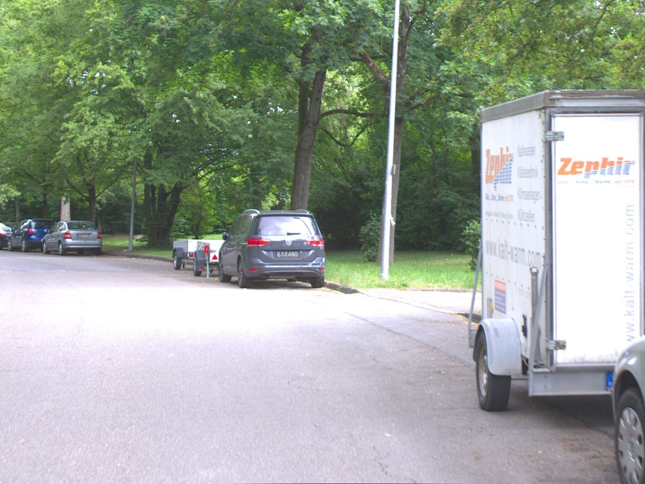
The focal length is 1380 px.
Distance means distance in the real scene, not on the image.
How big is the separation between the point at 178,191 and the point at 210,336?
43.0 meters

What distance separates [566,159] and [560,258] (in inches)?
26.7

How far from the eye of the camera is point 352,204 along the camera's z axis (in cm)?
6193

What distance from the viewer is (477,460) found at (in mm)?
8633

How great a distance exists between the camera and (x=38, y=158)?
210 feet

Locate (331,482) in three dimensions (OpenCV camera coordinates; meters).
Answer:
(0.05, 1.36, 7.91)

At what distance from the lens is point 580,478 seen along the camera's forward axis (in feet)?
26.7

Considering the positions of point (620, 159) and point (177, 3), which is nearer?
point (620, 159)

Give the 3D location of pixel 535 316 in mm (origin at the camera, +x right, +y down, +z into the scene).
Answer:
(1592, 552, 10280)

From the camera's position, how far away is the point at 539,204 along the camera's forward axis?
10033 mm

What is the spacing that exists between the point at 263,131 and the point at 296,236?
26.6 m

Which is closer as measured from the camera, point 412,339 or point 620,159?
point 620,159

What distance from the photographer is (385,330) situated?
56.3 feet

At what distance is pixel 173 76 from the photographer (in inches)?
1821

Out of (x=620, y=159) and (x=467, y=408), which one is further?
(x=467, y=408)

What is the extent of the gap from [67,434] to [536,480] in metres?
3.24

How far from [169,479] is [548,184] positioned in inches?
139

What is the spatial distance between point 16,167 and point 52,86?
1495 cm

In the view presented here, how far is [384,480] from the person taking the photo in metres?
7.95

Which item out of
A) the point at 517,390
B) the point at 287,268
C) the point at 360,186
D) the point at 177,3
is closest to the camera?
the point at 517,390

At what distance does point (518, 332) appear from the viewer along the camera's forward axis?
412 inches

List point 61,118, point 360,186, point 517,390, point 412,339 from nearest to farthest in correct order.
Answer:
point 517,390, point 412,339, point 61,118, point 360,186

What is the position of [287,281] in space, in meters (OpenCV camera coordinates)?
(-0.73, 0.81, 28.69)
